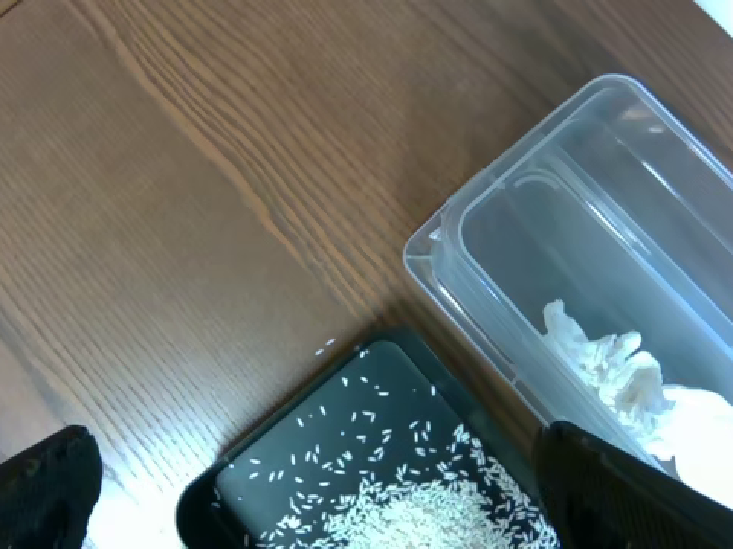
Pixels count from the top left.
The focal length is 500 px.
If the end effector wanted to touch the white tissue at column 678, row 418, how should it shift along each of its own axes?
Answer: Move the gripper 222 millimeters to the right, 136 millimeters down and 159 millimeters forward.
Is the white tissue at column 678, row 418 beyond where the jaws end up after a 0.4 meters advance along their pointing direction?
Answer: no
